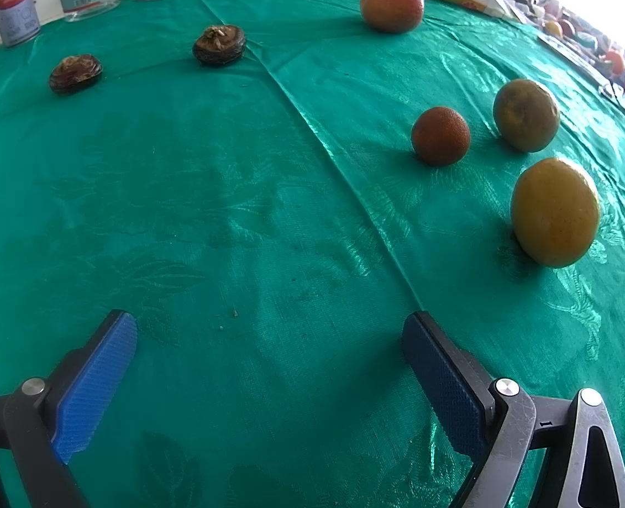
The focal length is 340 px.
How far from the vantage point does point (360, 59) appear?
0.237 meters

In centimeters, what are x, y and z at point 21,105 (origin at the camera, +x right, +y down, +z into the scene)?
(-23.5, -11.7, 18.2)

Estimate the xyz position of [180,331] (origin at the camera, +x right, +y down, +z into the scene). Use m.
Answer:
(-0.046, 0.028, 0.112)

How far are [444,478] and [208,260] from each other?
121 mm

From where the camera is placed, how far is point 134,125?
0.563 ft

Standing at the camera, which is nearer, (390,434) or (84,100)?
(390,434)

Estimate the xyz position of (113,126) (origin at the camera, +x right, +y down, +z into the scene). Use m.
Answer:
(-0.119, -0.075, 0.170)

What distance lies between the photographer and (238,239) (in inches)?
5.35

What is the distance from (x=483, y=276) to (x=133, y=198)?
6.42 inches

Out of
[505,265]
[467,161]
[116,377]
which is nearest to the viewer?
[116,377]

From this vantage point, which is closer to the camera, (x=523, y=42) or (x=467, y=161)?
(x=467, y=161)

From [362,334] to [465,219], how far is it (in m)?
0.079

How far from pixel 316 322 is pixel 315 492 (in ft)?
0.197

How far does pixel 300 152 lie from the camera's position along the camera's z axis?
16.8 centimetres

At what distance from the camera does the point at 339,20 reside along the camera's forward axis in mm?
291

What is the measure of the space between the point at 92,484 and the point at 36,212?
13.2 centimetres

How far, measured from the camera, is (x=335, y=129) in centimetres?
18.1

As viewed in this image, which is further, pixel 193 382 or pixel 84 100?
pixel 84 100

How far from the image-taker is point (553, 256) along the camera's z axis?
0.407 ft

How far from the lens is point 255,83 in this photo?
8.02 inches

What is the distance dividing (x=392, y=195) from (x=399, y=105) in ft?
0.275

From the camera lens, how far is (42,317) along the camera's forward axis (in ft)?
0.344

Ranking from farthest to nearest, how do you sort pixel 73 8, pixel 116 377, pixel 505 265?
1. pixel 73 8
2. pixel 505 265
3. pixel 116 377
